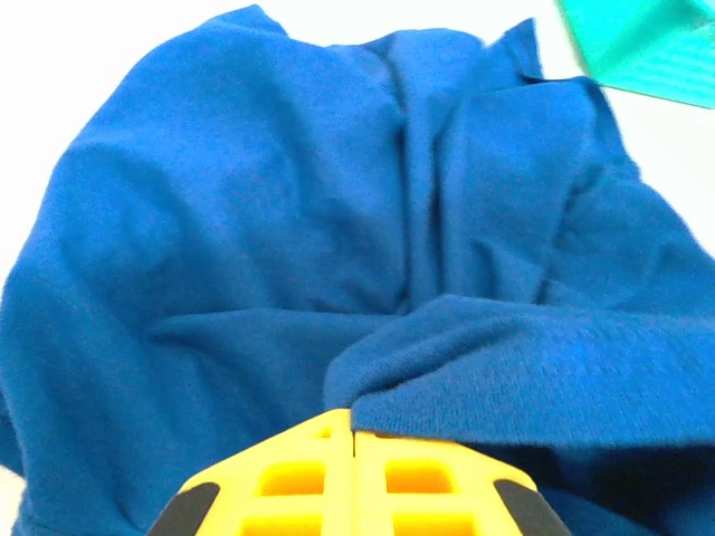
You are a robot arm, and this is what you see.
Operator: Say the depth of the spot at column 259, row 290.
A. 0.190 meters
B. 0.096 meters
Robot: A
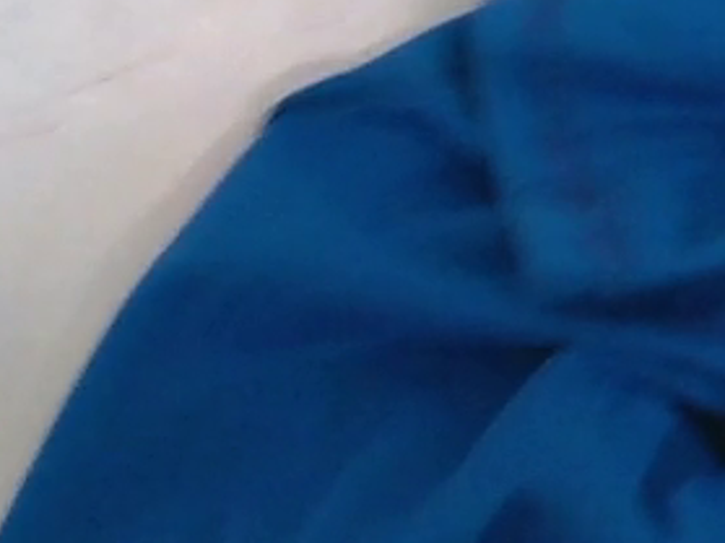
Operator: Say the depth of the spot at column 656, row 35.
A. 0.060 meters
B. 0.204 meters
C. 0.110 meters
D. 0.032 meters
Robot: B
